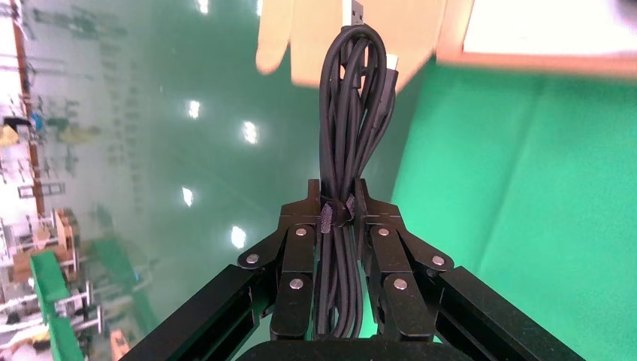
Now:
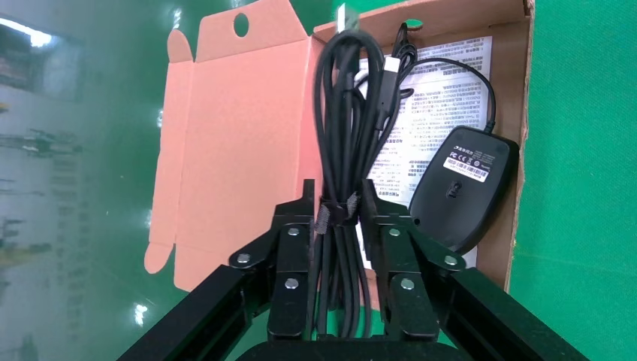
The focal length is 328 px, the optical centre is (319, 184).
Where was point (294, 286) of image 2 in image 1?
on the gripper
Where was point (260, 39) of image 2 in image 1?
out of view
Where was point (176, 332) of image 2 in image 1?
on the gripper
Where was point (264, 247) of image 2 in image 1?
on the gripper
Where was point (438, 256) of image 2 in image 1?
on the gripper
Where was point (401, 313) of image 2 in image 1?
on the gripper
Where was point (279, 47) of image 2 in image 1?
out of view
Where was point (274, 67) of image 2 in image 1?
out of view
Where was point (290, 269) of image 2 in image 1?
on the gripper
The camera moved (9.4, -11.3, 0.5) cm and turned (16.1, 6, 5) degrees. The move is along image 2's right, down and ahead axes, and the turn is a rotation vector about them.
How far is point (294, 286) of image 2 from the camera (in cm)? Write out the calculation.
Same point in image 1: it moves with the camera, so can't triangulate
Depth by eye ≈ 9.2 cm
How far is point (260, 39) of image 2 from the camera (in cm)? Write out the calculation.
Same point in image 1: out of view, so can't triangulate
Depth by eye ≈ 36.1 cm
